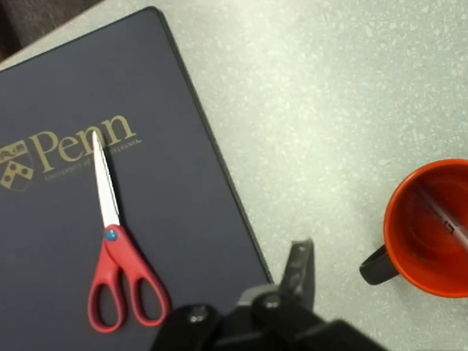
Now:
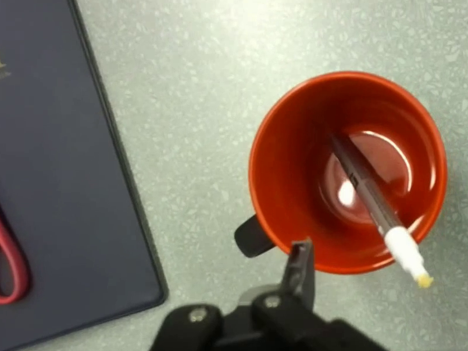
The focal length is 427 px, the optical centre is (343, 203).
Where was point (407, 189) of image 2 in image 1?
out of view
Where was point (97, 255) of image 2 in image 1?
[225, 283]
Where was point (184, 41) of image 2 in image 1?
[286, 110]
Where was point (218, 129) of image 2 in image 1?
[318, 179]
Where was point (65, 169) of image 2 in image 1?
[193, 216]
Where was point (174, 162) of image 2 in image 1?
[282, 206]
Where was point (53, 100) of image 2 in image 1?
[178, 161]
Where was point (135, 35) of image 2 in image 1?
[243, 106]
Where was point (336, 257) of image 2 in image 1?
[447, 285]
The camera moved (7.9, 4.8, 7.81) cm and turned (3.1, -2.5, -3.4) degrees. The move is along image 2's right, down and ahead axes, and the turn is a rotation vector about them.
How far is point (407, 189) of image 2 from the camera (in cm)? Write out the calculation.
Match in image 1: out of view, so can't triangulate
Estimated depth ≈ 25.2 cm
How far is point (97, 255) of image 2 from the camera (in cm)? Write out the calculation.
Match in image 1: (225, 283)
Lens distortion: small
Without the rotation = (225, 283) rotated by (-3.1, 2.5, 3.4) degrees = (238, 299)
Parallax in x = 238 - 97 = 141 px
Pixels from centre = 238 - 343 = -105 px
Depth = (focal length * move right - pixels from centre * move ahead) / parallax = (427 * 7.9 - (-105) * 7.81) / 141 = (3373.3 - (-820.05)) / 141 = 4193.35 / 141 = 29.7 cm
